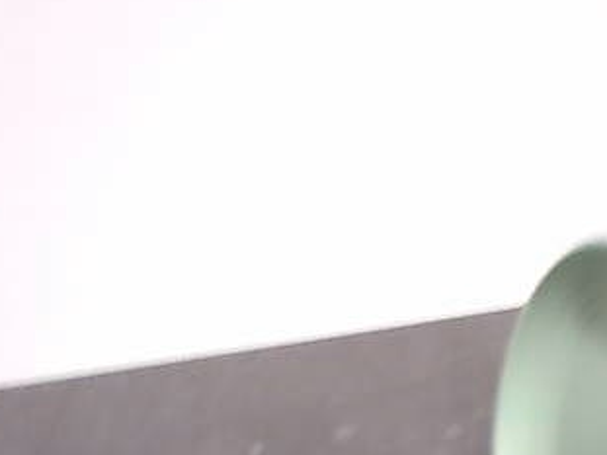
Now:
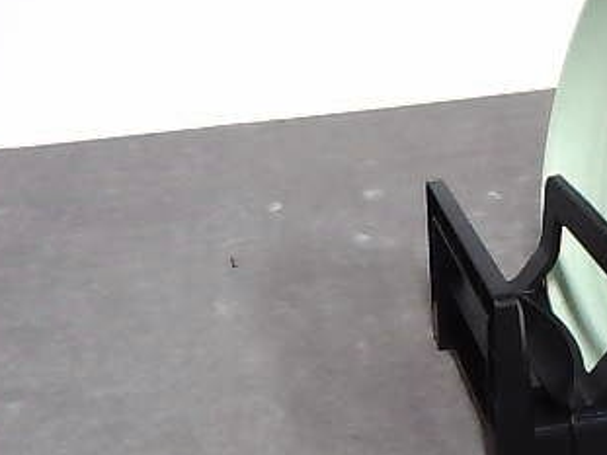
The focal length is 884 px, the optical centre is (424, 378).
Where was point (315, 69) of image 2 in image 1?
[289, 302]
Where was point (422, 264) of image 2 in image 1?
out of view
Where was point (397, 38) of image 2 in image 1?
[362, 273]
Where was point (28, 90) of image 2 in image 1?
[26, 334]
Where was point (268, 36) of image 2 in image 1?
[246, 277]
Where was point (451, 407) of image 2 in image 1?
out of view
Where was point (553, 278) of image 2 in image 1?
out of view
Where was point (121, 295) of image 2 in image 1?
out of view
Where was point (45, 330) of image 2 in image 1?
out of view
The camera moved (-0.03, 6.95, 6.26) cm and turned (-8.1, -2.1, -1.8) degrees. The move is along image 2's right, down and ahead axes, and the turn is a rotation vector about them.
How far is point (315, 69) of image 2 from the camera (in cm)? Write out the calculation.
Match in image 1: (289, 302)
Lens distortion: small
With the camera's turn undone = (289, 302) rotated by (8.1, 2.1, 1.8) degrees = (324, 171)
Shift in y = 171 - 69 = 102 px
Pixels from centre = 171 - 378 = -207 px
Depth = (focal length · move down - pixels from centre · move ahead) / shift = (884 · 6.95 - (-207) · 6.26) / 102 = (6143.8 - (-1295.82)) / 102 = 7439.62 / 102 = 72.9 cm
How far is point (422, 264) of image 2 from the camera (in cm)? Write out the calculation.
Match in image 1: out of view, so can't triangulate
Depth ≈ 49.2 cm
